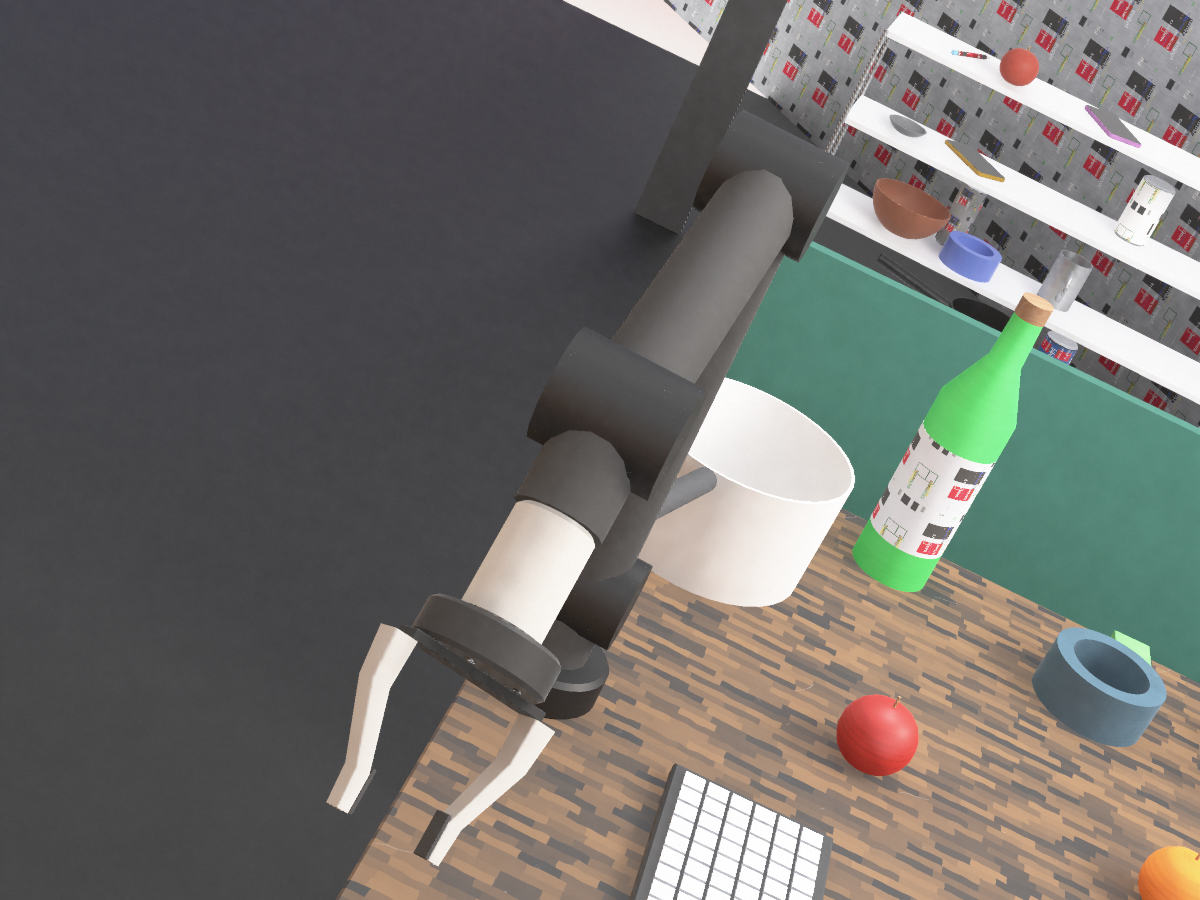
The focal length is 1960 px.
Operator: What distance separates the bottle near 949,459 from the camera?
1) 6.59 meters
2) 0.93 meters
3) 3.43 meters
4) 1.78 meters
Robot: 4
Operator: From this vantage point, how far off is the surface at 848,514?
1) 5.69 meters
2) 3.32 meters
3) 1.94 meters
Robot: 3
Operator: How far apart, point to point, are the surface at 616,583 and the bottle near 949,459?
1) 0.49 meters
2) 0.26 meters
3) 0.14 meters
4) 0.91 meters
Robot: 1
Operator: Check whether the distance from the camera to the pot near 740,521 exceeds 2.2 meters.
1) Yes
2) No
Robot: 2
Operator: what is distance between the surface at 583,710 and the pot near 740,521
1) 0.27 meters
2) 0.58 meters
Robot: 1
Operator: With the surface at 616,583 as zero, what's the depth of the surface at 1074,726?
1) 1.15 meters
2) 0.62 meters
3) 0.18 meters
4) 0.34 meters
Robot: 4
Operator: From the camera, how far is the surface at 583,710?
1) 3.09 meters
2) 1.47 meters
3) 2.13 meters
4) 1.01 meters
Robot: 2
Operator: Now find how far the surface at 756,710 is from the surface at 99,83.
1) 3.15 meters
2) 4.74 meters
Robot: 1
